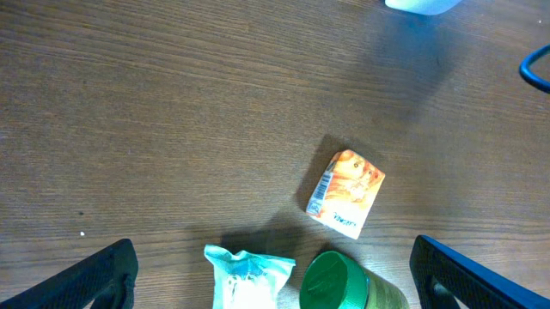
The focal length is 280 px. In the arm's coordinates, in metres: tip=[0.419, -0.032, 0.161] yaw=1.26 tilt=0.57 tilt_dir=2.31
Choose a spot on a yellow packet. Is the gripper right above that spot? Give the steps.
Yellow packet: pixel (348, 185)
Going straight down, the gripper lands at: (217, 196)
Offset right in the image ~ 0.123 m
Offset up in the image ~ 0.010 m
Image right, in the arm's axes = (cos(yaw), sin(yaw)) = (cos(1.26), sin(1.26)) = (0.306, 0.952)
Image up, in the arm's axes = (-sin(yaw), cos(yaw)) = (-0.952, 0.306)
Move = offset right * image right + offset up * image up = 0.123 * (0.306, 0.952) + 0.010 * (-0.952, 0.306) = (0.028, 0.120) m
Target = tip + move = (0.419, -0.032) + (0.028, 0.120) = (0.447, 0.088) m
Length of the move = sqrt(0.028**2 + 0.120**2) = 0.123 m
Lined up (within 0.02 m)? 0.123 >= 0.02, so no
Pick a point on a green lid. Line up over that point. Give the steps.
Green lid: pixel (335, 290)
Going straight down, the gripper lands at: (217, 196)
Offset right in the image ~ 0.095 m
Offset up in the image ~ -0.078 m
Image right, in the arm's axes = (cos(yaw), sin(yaw)) = (cos(1.26), sin(1.26)) = (0.306, 0.952)
Image up, in the arm's axes = (-sin(yaw), cos(yaw)) = (-0.952, 0.306)
Move = offset right * image right + offset up * image up = 0.095 * (0.306, 0.952) + (-0.078) * (-0.952, 0.306) = (0.103, 0.067) m
Target = tip + move = (0.419, -0.032) + (0.103, 0.067) = (0.522, 0.035) m
Length of the move = sqrt(0.103**2 + 0.067**2) = 0.123 m
Lined up before the move (within 0.02 m)? 0.123 >= 0.02, so no
